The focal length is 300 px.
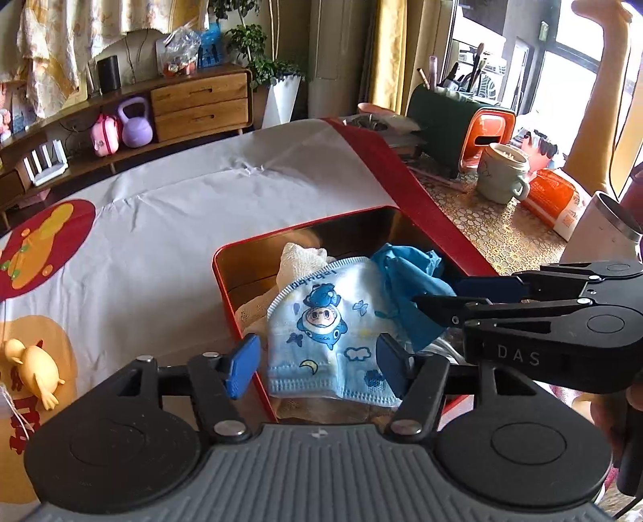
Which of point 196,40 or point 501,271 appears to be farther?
point 196,40

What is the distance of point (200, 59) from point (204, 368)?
5.962 ft

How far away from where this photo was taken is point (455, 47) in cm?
122.5

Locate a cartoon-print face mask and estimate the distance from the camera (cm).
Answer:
(322, 321), 17.9 cm

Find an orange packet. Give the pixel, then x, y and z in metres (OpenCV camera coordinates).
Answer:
[555,201], at (0.406, -0.113, 0.388)

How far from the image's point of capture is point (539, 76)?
5.757 ft

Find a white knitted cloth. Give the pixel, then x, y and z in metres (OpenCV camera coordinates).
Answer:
[297,257], at (-0.016, -0.008, 0.232)

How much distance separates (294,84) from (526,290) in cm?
169.8

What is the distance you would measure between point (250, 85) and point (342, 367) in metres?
1.569

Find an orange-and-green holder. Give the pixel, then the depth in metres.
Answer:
(462, 125), 0.400 metres

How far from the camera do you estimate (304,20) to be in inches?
50.62

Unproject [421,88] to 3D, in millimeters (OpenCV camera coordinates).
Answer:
(182, -314, 438)

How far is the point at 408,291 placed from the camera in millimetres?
198

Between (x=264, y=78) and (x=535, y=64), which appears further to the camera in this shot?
(x=535, y=64)

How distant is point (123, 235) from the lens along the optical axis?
1.069 feet

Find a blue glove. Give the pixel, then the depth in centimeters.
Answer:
[406,277], 20.2 centimeters

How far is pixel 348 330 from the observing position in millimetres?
181

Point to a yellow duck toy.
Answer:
(36,366)

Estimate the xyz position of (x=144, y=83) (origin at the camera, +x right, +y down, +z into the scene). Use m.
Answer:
(-0.924, -0.976, 1.176)

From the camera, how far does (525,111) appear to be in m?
2.015

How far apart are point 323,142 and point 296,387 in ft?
1.220

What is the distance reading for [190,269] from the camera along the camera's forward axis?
29.4 cm

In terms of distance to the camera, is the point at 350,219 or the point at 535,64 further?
the point at 535,64
